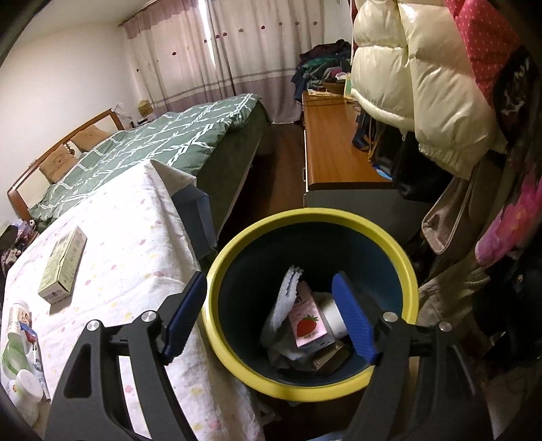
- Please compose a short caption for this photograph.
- A robot gripper is positioned in a cluttered bedroom beside a table and an open container.
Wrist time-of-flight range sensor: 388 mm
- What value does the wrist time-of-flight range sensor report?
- 388 mm
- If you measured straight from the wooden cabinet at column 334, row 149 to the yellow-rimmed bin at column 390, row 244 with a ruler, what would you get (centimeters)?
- Around 55.9 cm.
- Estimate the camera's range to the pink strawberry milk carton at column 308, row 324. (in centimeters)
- Around 28.6 cm.
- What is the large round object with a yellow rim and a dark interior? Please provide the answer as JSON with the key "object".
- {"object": "bin"}
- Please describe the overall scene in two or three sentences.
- The photograph shows a bedroom with a bed against the left wall and pale curtains at the far end. A table draped in a light cloth stands in the left foreground, and an open round container holding discarded items is on the floor. Jackets and other garments hang on the right, while two black gripper fingers extend into view from the bottom.
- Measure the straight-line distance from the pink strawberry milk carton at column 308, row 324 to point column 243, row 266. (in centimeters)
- Around 13.4 cm.
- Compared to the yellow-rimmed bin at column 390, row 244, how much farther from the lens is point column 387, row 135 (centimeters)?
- Around 23.0 cm.
